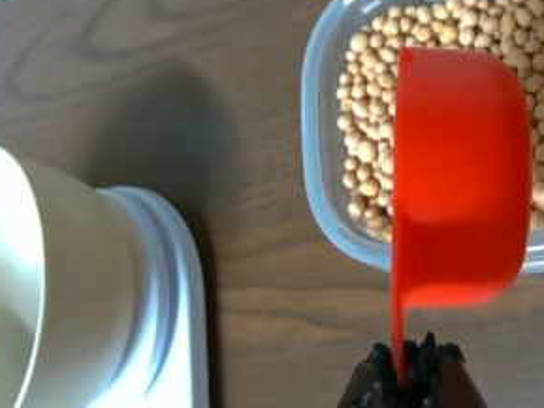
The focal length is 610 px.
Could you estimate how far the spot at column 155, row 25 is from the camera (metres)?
Roughly 0.452 metres
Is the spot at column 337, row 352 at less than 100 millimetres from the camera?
No
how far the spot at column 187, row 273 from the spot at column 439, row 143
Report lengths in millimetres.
Roughly 282 millimetres
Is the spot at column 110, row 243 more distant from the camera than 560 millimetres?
No
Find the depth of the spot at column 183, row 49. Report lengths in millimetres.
Roughly 426 millimetres
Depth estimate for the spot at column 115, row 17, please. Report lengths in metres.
Roughly 0.487 metres
